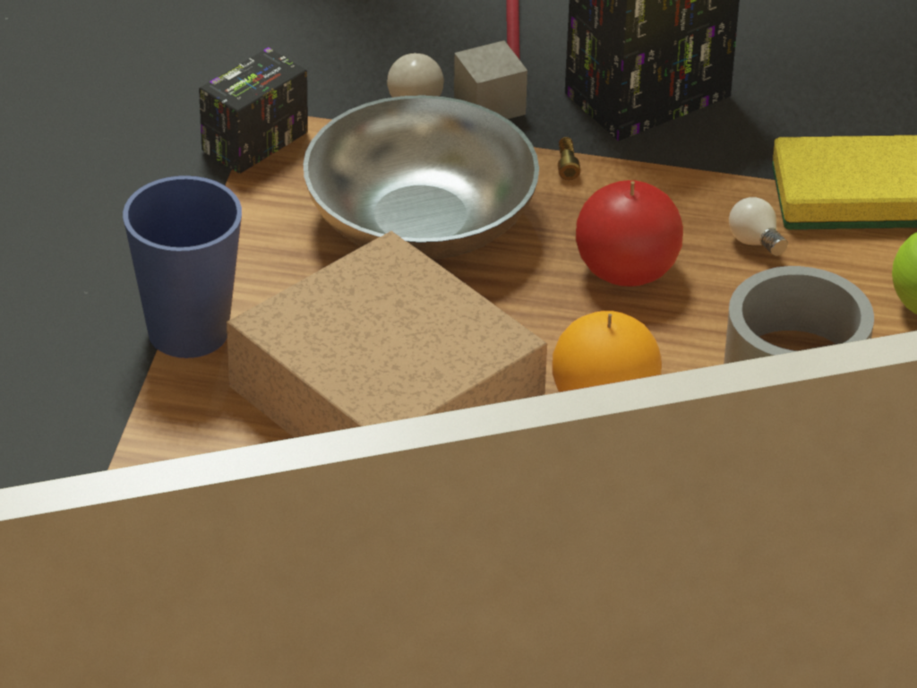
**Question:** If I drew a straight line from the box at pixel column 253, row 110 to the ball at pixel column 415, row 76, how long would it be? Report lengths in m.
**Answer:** Around 0.13 metres.

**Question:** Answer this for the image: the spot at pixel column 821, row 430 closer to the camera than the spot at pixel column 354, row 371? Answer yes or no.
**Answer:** Yes.

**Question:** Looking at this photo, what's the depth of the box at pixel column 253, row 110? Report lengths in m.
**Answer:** 2.21 metres or so.

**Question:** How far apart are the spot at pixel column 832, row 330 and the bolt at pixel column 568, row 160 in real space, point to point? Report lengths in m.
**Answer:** The distance is about 0.24 metres.

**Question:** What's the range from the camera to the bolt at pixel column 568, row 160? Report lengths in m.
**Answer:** It's about 2.23 metres away.

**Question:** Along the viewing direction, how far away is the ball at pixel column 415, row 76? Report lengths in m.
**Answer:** 2.27 metres or so.

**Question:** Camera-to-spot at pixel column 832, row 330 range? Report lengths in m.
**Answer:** Close to 2.11 metres.

